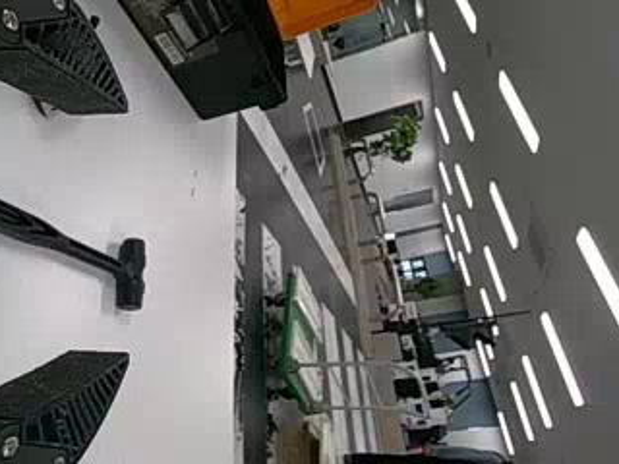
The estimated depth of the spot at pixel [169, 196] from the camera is 0.533m.
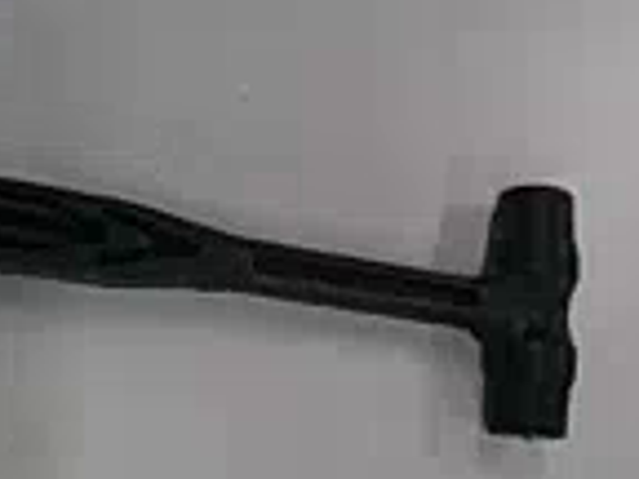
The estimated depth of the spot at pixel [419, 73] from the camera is 0.284m.
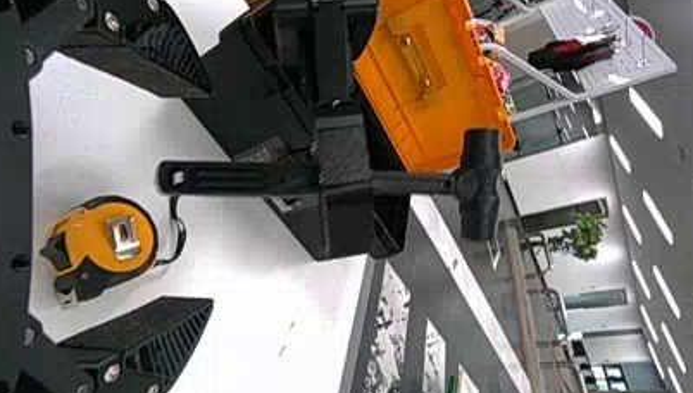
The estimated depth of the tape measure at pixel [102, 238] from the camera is 0.293m.
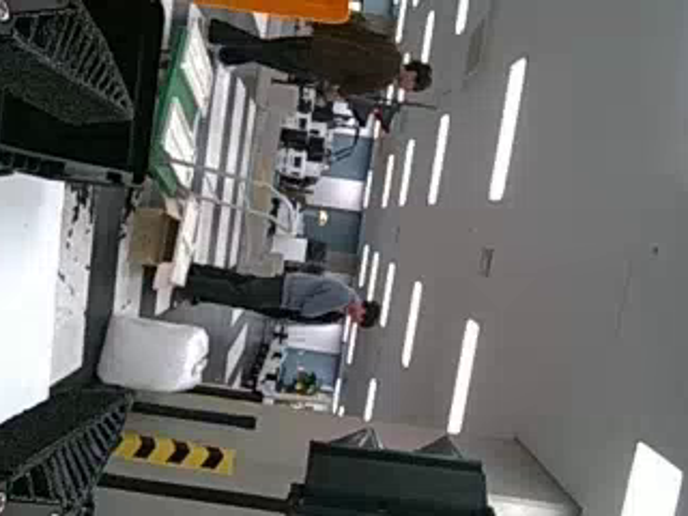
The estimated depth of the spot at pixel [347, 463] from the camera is 1.872m.
